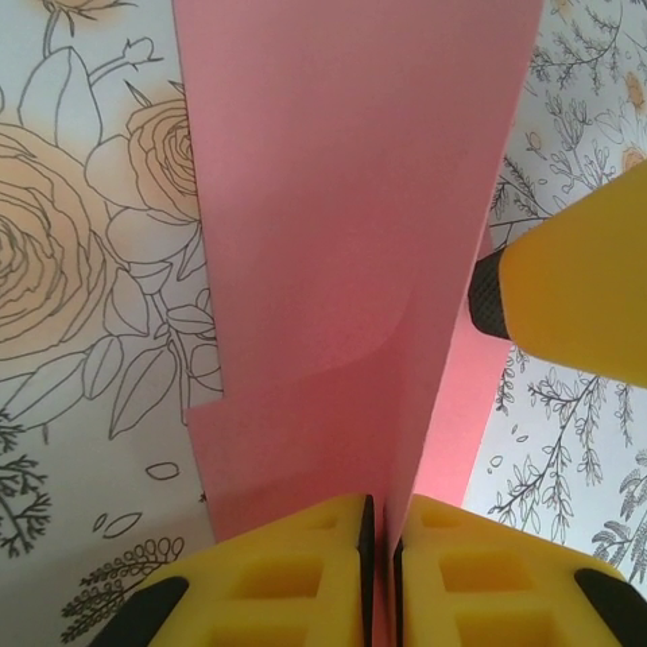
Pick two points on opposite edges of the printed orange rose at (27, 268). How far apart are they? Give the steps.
True size ≈ 4.1 cm
Edges: (27, 131), (27, 372)
Size in pixels = 372 - 131 = 241 px
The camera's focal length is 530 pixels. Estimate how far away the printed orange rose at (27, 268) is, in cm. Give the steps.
Depth = focal length · true size / size in pixels = 530 · 4.1 / 241 = 9.0 cm
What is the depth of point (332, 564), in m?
0.066
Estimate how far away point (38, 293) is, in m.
0.084
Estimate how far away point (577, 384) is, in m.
0.181
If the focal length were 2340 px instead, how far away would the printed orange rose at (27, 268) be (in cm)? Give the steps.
Depth = focal length · true size / size in pixels = 2340 · 4.1 / 241 = 39.8 cm
